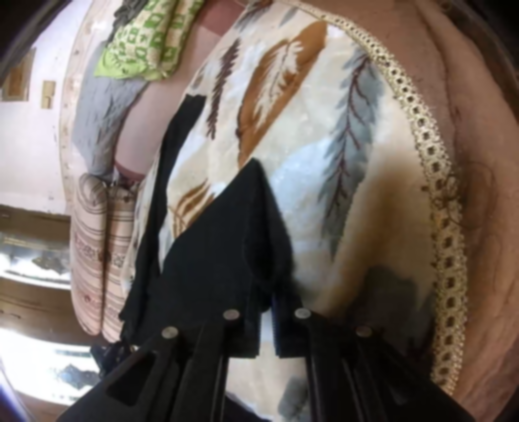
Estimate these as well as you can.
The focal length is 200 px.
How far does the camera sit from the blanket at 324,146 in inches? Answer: approximately 4.3 inches
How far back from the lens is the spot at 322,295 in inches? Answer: approximately 3.8 inches
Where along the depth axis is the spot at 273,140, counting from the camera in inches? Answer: approximately 5.8 inches
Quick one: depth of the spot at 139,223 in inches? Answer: approximately 22.3 inches
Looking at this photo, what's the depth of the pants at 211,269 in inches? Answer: approximately 6.9 inches
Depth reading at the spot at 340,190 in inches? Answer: approximately 3.9 inches
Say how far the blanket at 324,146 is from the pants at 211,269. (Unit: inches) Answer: approximately 5.4 inches
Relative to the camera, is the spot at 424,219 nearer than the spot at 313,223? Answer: yes
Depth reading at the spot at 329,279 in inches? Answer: approximately 3.8 inches
